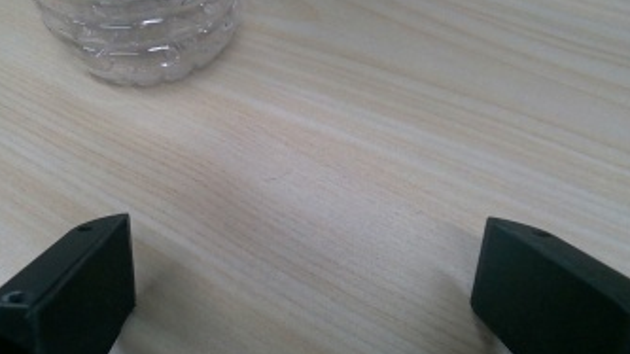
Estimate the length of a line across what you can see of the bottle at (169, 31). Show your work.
True size ~ 5.4 cm
Endpoints: (52, 31), (233, 31)
Size in pixels = 233 - 52 = 181 px
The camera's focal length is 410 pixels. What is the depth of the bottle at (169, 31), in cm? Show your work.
Distance = focal length * true size / size in pixels = 410 * 5.4 / 181 = 12.2 cm
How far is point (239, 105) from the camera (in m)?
0.131
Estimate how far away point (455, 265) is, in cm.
10.6
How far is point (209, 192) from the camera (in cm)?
11.6
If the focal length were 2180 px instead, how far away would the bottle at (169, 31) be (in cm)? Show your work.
Distance = focal length * true size / size in pixels = 2180 * 5.4 / 181 = 65.0 cm
